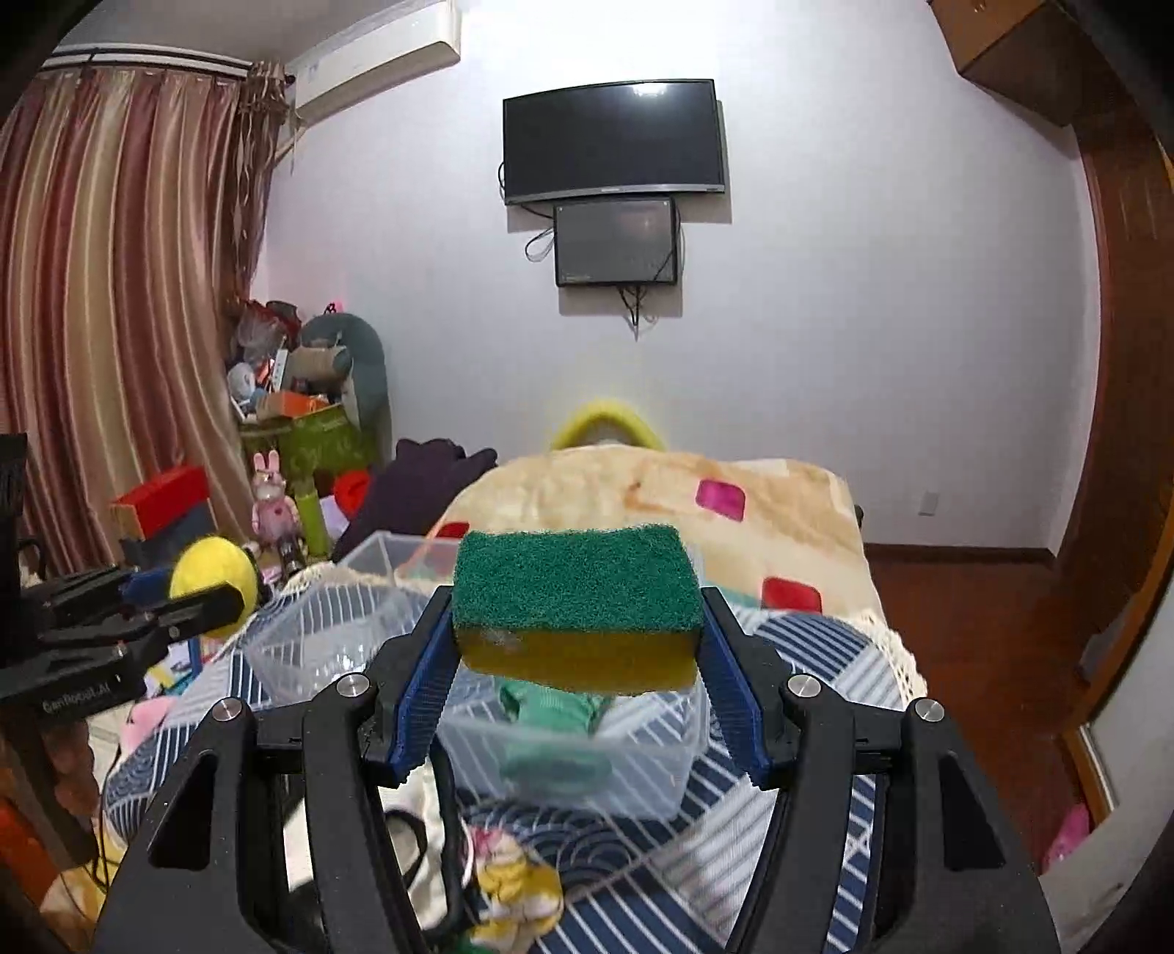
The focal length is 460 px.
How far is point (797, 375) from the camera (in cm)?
134.2
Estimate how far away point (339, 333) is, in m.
1.574
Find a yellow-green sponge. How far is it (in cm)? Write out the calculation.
Position in the image: (580, 610)
Opposite edges: (453, 616), (701, 606)
Apparent span = √((701 − 453)² + (616 − 606)²) = 248 px
Real span ≈ 5.9 cm
Distance = focal length × real span ÷ apparent span = 460 × 5.9 ÷ 248 = 10.9 cm
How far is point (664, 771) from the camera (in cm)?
15.8
